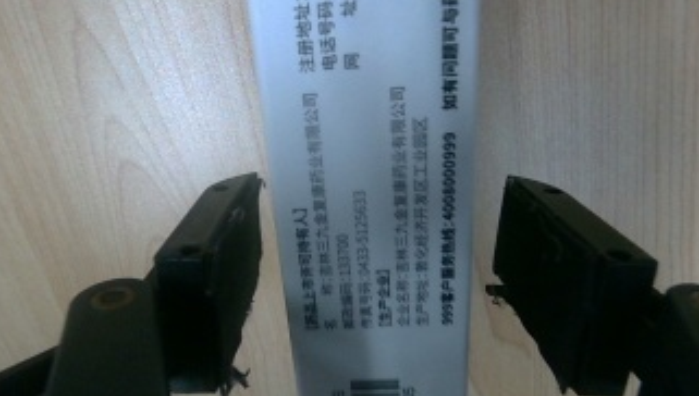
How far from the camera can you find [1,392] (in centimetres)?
6.1

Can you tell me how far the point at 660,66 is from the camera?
0.504 ft

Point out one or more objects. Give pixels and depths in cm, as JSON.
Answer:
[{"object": "printed box", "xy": [366, 92], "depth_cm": 8.0}]

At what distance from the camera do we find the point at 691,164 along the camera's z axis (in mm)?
167

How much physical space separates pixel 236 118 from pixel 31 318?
119 millimetres

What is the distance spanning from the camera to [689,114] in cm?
16.0

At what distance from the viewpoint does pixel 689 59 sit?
6.03 inches

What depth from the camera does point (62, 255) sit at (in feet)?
0.565

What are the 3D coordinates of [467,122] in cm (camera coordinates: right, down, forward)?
(2.0, -1.3, 8.1)

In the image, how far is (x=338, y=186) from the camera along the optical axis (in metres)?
0.086

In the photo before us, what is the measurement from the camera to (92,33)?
14.4 cm

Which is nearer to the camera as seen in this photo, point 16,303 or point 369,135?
point 369,135

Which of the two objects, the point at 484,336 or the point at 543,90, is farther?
the point at 484,336

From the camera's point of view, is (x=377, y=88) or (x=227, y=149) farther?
(x=227, y=149)

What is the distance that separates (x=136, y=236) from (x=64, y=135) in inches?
1.66

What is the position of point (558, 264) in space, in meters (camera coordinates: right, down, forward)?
(0.035, 0.011, 0.082)

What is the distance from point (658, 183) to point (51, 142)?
0.211m

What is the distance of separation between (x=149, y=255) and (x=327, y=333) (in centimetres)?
10.3
